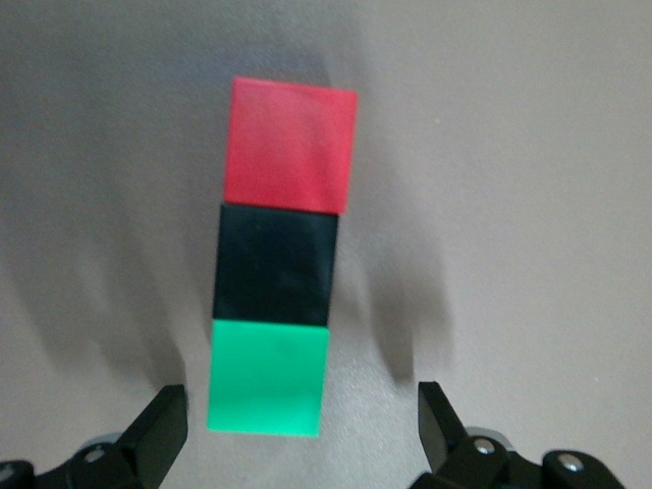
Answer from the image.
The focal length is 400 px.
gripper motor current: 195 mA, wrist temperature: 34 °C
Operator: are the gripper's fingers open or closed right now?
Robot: the gripper's fingers are open.
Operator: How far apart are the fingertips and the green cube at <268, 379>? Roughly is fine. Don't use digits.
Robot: Forty-eight millimetres.
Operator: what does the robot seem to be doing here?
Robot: stacking or lining up blocks
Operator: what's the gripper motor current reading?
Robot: the gripper motor current is 195 mA.
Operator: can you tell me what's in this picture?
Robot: a red, a black and a green block sit edge to edge in a line on a plain grey surface, with two black gripper fingers at the bottom of the view.
